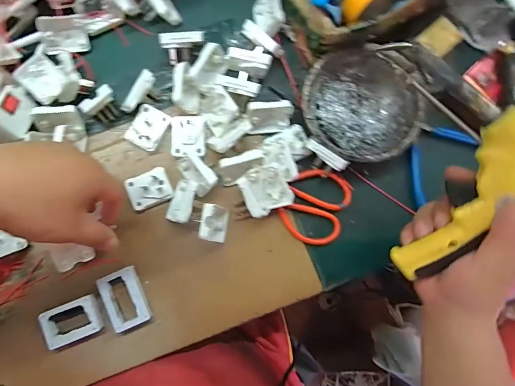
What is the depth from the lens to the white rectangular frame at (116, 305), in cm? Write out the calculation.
Edge pixels: (113, 272), (135, 329)
True size across the view ~ 6.7 cm
Apparent size = sqrt((135 - 113)**2 + (329 - 272)**2) = 61 px
Focal length ~ 340 px
Depth = focal length * true size / apparent size = 340 * 6.7 / 61 = 37.3 cm
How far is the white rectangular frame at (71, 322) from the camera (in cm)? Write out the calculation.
Edge pixels: (42, 335), (100, 312)
True size across the view ~ 6.8 cm
Apparent size = sqrt((100 - 42)**2 + (335 - 312)**2) = 62 px
Depth = focal length * true size / apparent size = 340 * 6.8 / 62 = 37.3 cm
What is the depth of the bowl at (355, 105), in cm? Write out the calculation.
Edge pixels: (301, 104), (425, 104)
True size across the view ~ 14.0 cm
Apparent size = 425 - 301 = 124 px
Depth = focal length * true size / apparent size = 340 * 14.0 / 124 = 38.4 cm
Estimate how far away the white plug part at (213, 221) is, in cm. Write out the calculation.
Edge pixels: (217, 204), (210, 242)
True size across the view ~ 4.1 cm
Apparent size = sqrt((217 - 210)**2 + (242 - 204)**2) = 39 px
Depth = focal length * true size / apparent size = 340 * 4.1 / 39 = 35.7 cm
